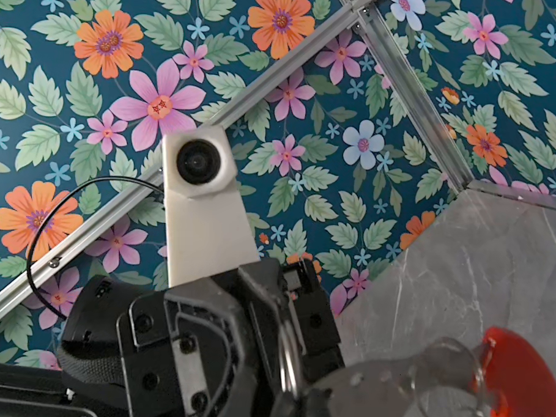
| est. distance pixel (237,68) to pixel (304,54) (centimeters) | 11.9 |
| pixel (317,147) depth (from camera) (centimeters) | 76.8 |
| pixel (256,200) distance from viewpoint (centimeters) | 76.1 |
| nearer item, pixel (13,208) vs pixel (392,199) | pixel (13,208) |
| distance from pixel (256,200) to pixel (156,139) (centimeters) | 20.1 |
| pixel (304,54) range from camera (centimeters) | 69.3 |
